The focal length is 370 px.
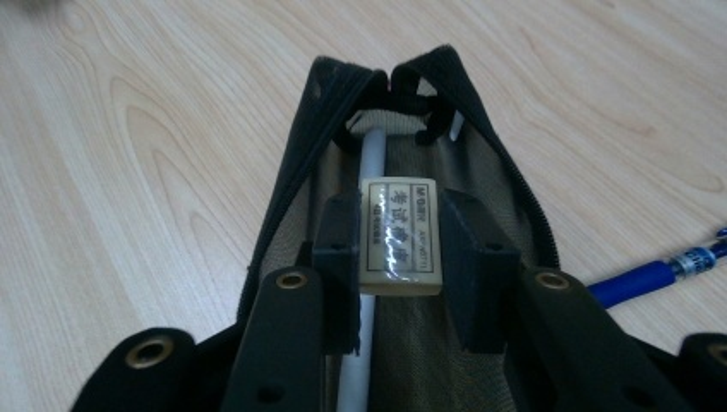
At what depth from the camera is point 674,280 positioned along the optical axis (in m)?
0.164

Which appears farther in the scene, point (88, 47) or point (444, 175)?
point (88, 47)

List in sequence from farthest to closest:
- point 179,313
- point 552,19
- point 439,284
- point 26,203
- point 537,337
point 552,19 > point 26,203 > point 179,313 > point 439,284 > point 537,337

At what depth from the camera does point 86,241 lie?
196 mm

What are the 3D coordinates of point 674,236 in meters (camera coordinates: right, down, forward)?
(0.152, 0.014, 0.179)

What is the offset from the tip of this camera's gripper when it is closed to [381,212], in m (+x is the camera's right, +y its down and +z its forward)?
(-0.003, -0.007, -0.006)

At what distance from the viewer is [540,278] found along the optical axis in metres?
0.072

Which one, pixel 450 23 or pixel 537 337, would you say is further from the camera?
pixel 450 23

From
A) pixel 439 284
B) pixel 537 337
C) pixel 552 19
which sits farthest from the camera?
pixel 552 19

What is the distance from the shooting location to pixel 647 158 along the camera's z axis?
0.195 meters

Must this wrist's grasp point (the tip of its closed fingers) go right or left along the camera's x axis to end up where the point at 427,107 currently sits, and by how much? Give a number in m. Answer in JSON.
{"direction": "right", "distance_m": 0.022}

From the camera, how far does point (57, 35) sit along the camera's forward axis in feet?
0.837

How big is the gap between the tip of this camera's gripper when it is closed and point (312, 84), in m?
0.072

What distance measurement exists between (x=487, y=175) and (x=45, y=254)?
0.235 m

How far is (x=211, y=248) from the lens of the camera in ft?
0.625

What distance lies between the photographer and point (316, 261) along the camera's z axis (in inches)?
3.04

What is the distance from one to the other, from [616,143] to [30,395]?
0.314 meters

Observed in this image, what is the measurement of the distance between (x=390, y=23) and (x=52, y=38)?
231mm

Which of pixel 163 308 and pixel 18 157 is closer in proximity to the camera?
pixel 163 308

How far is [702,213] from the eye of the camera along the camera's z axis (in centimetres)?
18.3

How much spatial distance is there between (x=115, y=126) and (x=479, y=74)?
0.724ft

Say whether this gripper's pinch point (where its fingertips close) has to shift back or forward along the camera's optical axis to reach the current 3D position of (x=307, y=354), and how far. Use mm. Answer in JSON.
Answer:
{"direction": "back", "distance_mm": 57}

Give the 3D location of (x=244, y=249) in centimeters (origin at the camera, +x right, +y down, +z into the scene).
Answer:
(-6.0, 2.2, 18.9)

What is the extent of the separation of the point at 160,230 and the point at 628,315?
0.760 ft

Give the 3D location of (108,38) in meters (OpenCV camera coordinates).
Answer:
(-0.172, -0.114, 0.251)

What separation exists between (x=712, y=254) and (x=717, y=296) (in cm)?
2.0

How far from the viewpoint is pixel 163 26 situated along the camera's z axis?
252 millimetres
